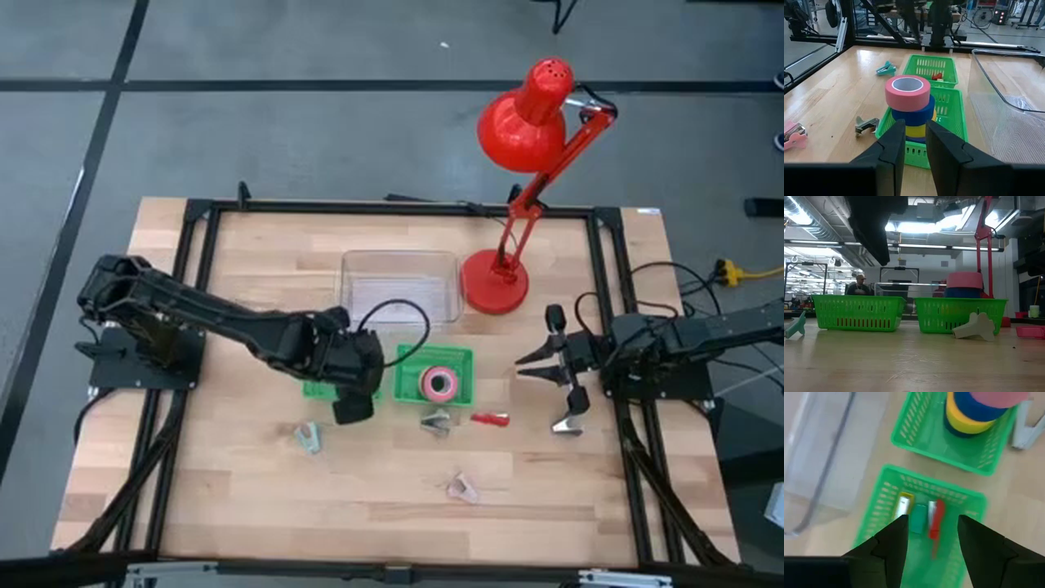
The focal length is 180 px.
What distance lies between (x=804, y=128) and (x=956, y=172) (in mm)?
276

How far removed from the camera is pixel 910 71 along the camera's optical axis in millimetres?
450

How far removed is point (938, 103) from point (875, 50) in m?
0.434

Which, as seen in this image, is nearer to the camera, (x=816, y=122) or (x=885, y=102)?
(x=816, y=122)

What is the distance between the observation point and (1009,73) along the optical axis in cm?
55.2

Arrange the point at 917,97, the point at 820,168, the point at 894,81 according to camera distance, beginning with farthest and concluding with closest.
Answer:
the point at 894,81, the point at 917,97, the point at 820,168

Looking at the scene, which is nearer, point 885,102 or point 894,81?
point 894,81

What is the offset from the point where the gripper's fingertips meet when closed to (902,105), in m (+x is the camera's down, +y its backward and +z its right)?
(-0.009, -0.108, -0.016)

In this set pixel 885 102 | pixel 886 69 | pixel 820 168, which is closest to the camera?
pixel 820 168

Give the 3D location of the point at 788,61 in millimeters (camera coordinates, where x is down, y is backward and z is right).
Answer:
(-580, -2646, -2025)

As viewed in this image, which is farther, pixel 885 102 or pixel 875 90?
pixel 875 90

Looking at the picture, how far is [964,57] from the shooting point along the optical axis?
65.5cm

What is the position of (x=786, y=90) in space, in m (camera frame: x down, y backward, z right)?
(-0.017, -0.391, -0.303)

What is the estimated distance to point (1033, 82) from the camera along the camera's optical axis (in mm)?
509

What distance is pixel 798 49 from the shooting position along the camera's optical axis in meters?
3.139

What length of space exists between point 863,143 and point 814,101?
0.174 metres

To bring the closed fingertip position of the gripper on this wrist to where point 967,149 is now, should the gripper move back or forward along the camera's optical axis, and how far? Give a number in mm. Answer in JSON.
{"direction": "back", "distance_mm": 39}

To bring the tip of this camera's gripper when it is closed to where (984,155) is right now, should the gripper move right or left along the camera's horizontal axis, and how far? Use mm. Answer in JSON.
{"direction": "right", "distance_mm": 24}

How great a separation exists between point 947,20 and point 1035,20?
521.8cm

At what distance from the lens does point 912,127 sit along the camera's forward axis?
23.5 centimetres

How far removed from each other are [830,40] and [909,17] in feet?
1.742

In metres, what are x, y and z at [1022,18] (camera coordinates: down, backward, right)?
(-1.997, -4.637, 2.709)

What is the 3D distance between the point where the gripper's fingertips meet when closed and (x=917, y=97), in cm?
10.7

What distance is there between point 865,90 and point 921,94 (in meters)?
0.232

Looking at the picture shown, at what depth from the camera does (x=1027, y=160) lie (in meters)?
0.272

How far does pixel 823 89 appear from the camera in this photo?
406 mm

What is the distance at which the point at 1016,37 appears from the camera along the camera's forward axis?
154.29 inches
